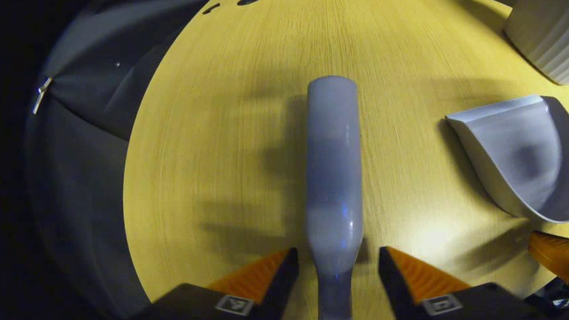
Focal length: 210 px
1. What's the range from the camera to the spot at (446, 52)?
Looks like 17.0 cm.
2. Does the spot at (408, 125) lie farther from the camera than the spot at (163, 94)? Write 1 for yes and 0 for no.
0
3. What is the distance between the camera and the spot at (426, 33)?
It's about 18.2 cm away.
